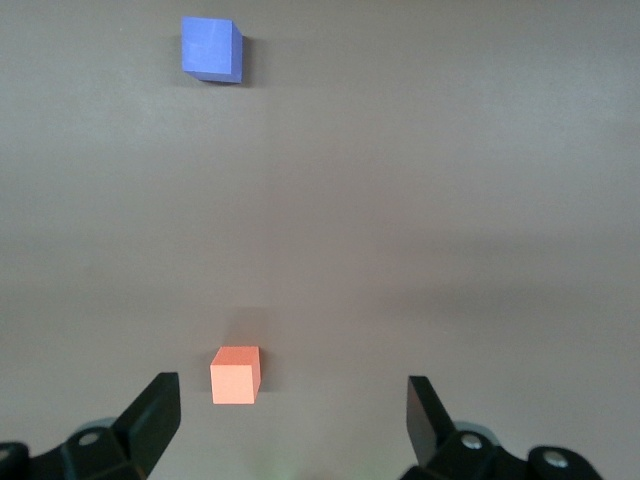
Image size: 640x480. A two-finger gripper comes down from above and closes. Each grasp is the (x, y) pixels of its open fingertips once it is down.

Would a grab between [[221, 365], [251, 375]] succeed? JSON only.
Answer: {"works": false, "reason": "too_narrow"}

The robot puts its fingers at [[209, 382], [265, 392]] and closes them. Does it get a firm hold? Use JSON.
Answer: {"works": true}

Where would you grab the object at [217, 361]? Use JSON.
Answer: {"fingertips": [[209, 362], [263, 377]]}

